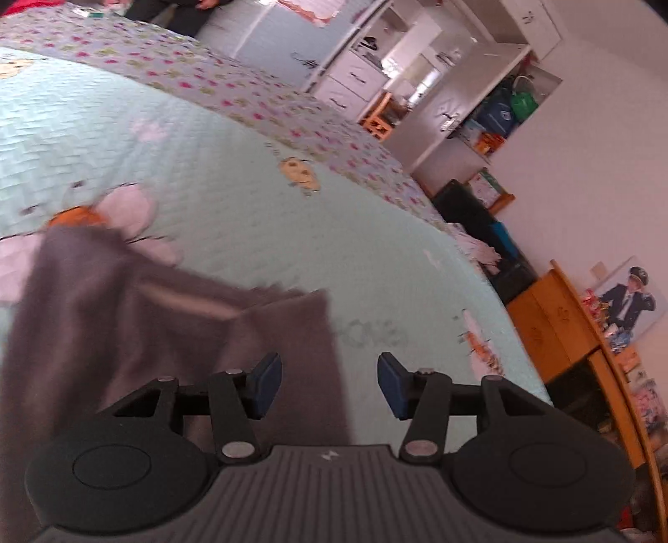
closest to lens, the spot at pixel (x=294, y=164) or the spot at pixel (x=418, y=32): the spot at pixel (x=294, y=164)
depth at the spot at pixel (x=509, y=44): 1689 mm
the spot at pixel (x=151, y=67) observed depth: 463 mm
